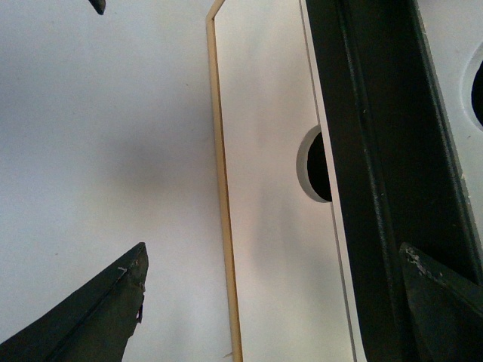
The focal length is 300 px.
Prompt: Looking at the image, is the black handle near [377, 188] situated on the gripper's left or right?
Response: Going by the photo, right.

